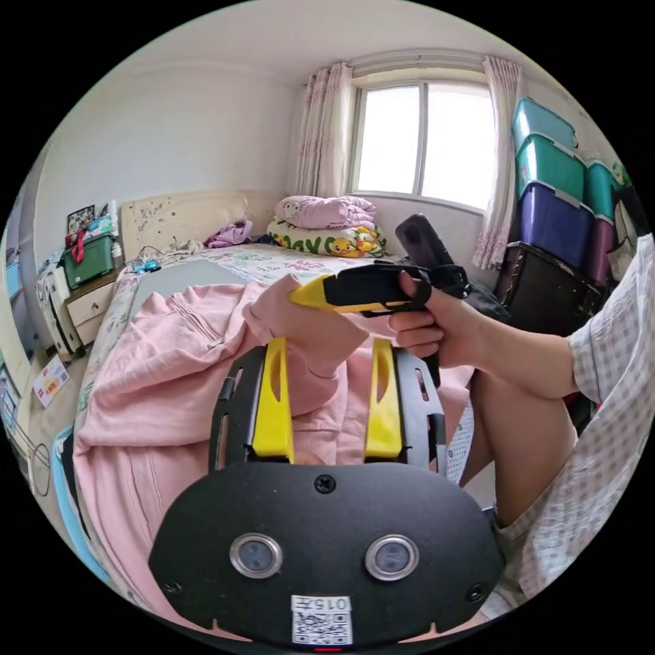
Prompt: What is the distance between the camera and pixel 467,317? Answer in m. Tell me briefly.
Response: 0.15m, roughly.

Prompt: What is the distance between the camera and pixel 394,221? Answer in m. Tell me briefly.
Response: 1.59m, roughly.

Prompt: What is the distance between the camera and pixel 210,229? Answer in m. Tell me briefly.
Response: 1.59m, roughly.

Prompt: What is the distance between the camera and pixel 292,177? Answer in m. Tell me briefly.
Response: 1.90m, roughly.

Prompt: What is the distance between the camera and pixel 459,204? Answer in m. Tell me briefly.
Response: 1.18m, roughly.

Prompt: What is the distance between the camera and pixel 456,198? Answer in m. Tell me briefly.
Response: 1.27m, roughly.

